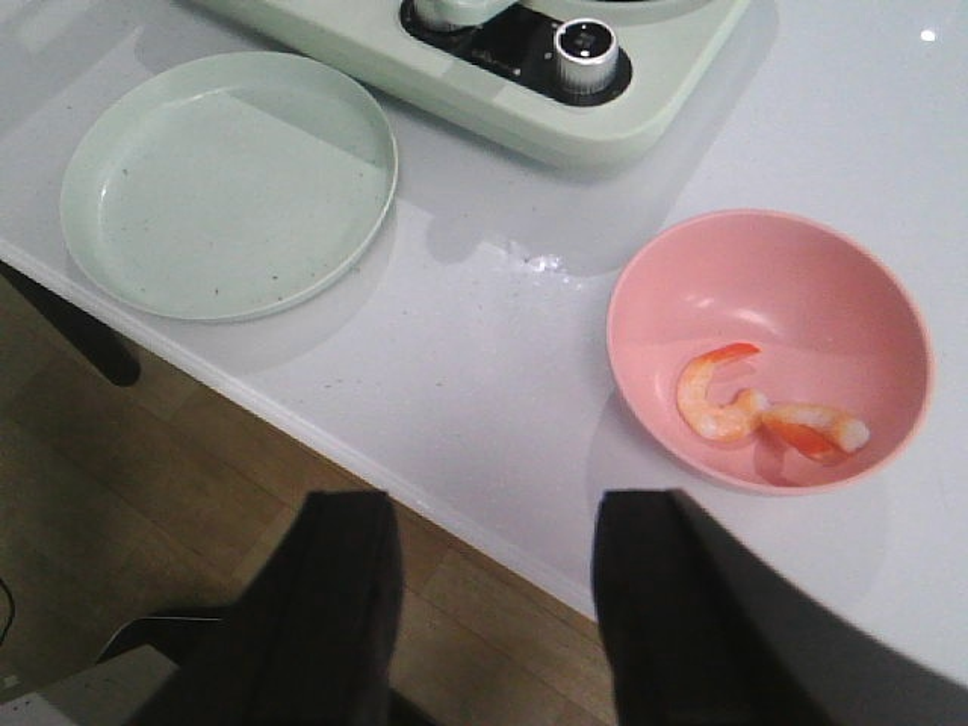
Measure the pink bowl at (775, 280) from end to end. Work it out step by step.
Real size ≈ 13.3 cm
Edges: (610, 351), (929, 351)
Size in pixels = 929 - 610 = 319 px
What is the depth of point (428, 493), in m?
0.356
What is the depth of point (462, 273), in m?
0.408
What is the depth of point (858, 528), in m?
0.341
